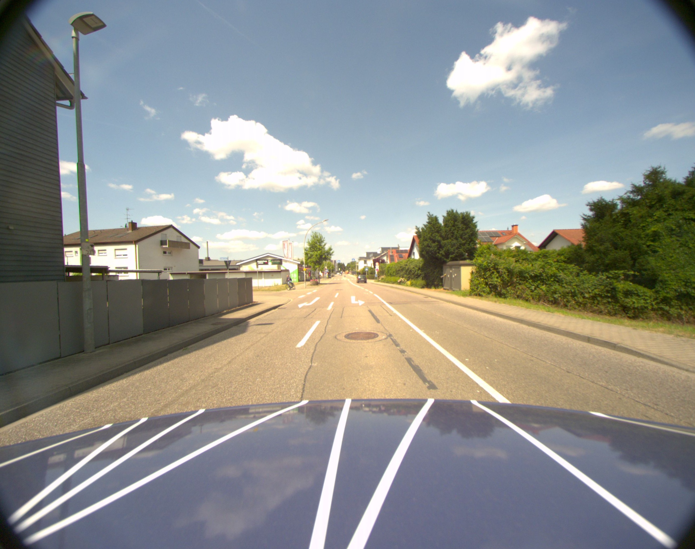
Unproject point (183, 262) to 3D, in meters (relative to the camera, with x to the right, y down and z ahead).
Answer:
(-29.58, -2.65, 43.69)

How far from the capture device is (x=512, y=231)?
131 feet

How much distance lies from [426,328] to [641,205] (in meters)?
15.6

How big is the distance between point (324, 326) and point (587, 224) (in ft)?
57.1

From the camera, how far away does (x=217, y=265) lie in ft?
215

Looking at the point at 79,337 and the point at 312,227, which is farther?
the point at 312,227

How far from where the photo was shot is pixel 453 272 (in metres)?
18.0

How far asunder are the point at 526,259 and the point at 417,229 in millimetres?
8251

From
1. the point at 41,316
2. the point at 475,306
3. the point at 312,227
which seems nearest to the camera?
the point at 41,316

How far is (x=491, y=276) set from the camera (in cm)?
1322

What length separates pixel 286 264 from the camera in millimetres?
51459

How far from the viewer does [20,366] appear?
4.02 metres

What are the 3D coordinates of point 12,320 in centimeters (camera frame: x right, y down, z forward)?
(-543, 70, 394)

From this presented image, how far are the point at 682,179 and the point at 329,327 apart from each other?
848 inches

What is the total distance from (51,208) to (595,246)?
75.0ft

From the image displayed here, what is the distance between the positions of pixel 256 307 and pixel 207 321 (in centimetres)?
379

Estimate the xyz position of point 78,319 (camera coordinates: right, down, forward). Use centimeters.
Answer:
(-533, 83, 481)

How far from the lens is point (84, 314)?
482 cm

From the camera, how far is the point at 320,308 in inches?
498

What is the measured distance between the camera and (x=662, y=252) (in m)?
11.9

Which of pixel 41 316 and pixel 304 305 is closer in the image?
pixel 41 316

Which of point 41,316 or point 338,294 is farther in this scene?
point 338,294

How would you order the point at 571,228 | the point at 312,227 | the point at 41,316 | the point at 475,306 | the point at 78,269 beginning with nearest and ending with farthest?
the point at 41,316, the point at 78,269, the point at 475,306, the point at 312,227, the point at 571,228
